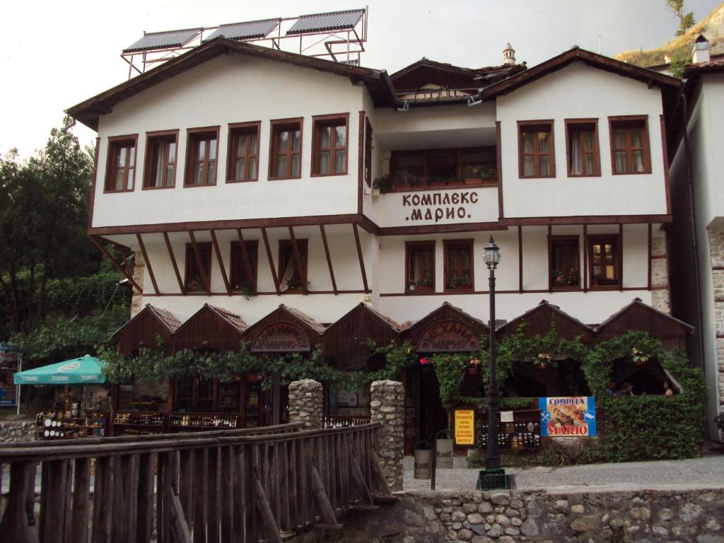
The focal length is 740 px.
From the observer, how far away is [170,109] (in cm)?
2220

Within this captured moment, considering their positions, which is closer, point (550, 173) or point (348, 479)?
point (348, 479)

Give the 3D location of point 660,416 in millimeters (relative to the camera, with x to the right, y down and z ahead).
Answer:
(6847, 3338, 16891)

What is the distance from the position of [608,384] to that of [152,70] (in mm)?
15495

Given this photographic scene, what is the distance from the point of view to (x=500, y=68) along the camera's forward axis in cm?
2450

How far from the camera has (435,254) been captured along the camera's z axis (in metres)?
21.8

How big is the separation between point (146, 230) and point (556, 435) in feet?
41.8

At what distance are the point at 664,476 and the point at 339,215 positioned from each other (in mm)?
10263

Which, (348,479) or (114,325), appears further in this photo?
(114,325)

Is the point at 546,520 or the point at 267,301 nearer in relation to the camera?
the point at 546,520

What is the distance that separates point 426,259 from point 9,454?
56.5ft

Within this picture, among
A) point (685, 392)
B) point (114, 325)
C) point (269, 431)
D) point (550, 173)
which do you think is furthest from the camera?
point (114, 325)

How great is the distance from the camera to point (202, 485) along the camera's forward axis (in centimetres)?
803

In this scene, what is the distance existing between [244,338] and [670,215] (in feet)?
38.5

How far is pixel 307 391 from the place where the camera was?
45.7 feet

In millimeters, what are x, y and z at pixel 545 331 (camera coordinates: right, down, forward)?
(4570, 1488, 18312)

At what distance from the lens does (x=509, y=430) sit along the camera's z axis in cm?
1731

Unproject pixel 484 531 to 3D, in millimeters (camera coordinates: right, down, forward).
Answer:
(2173, 4603, 13023)

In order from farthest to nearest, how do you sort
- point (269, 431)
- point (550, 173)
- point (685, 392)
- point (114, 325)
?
point (114, 325) → point (550, 173) → point (685, 392) → point (269, 431)

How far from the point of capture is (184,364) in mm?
19922

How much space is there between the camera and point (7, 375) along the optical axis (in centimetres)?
2559

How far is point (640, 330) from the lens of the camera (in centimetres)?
1788

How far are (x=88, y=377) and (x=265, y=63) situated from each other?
33.8 ft
